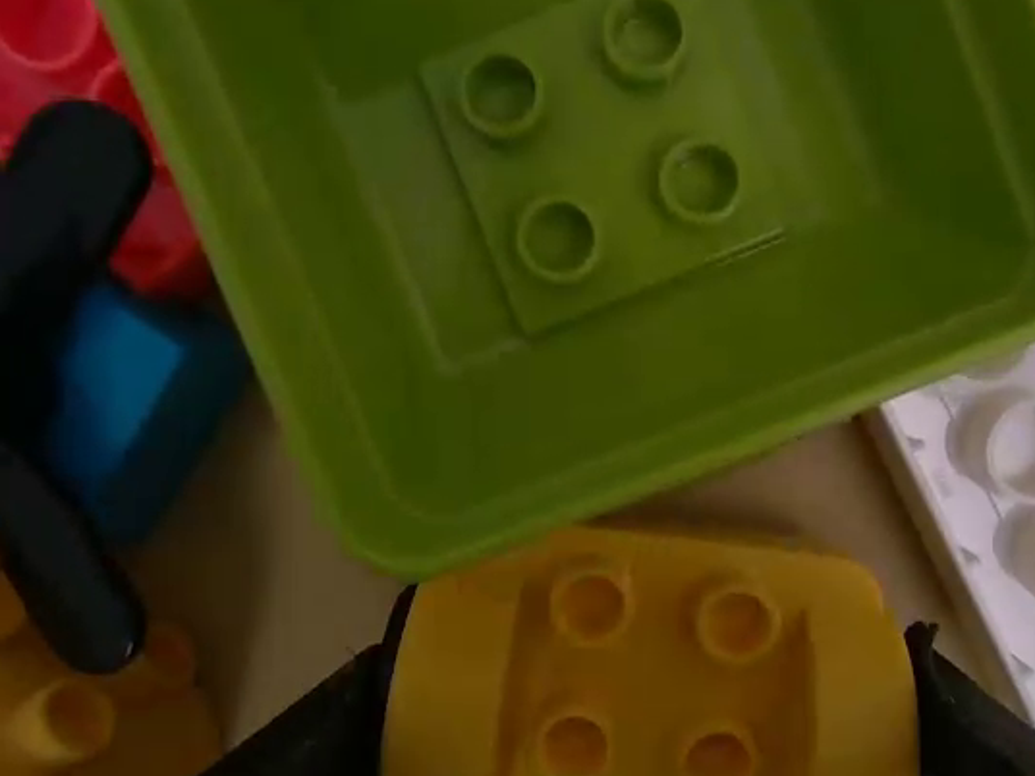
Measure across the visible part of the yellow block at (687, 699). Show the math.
True size ≈ 5.3 cm
Opposite edges: (391, 699), (914, 699)
Size in the image = 914 - 391 = 523 px
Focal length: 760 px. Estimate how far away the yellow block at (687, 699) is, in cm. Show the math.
Depth = focal length × true size / size in the image = 760 × 5.3 / 523 = 7.7 cm
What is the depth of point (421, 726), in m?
0.074
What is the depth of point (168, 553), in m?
0.108
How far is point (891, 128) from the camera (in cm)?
7.3
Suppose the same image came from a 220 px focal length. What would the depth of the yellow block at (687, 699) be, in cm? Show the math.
Depth = focal length × true size / size in the image = 220 × 5.3 / 523 = 2.2 cm
